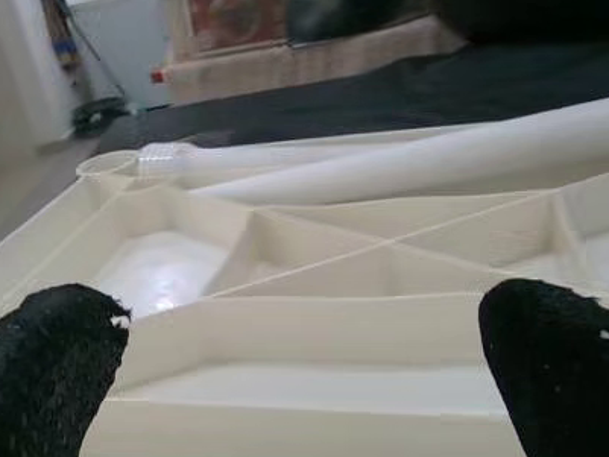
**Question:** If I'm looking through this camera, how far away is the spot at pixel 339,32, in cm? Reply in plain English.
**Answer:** Around 103.4 cm.

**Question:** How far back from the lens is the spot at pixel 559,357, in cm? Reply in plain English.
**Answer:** Looks like 8.2 cm.

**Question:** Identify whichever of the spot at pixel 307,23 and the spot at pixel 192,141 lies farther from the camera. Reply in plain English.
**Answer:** It's the spot at pixel 307,23.

